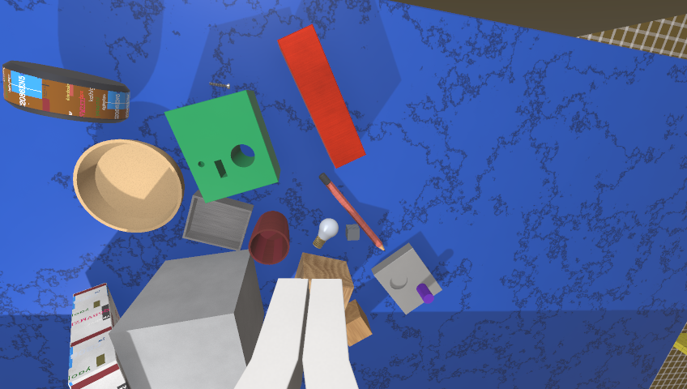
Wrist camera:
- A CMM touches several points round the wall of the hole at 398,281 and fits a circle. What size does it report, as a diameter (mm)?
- Roughly 27 mm
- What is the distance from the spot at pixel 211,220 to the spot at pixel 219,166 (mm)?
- Roughly 96 mm
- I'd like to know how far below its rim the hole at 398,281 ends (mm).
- Roughly 3 mm
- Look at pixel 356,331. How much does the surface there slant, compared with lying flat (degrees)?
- Roughly 0°
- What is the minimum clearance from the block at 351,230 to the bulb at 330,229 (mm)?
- Roughly 12 mm
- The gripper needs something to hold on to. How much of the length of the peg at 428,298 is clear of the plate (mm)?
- Roughly 25 mm
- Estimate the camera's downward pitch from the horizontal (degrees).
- Roughly 70°
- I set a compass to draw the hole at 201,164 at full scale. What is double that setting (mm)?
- Roughly 6 mm
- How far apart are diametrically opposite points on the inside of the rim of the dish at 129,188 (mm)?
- Roughly 100 mm
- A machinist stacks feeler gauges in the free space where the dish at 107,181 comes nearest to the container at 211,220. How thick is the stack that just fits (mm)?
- Roughly 9 mm
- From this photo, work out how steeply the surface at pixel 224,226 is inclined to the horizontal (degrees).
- Roughly 0°
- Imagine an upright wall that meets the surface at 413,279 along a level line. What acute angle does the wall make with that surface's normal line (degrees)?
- Roughly 0°
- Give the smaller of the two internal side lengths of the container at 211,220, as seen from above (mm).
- Roughly 52 mm
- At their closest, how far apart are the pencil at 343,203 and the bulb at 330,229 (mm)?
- Roughly 20 mm
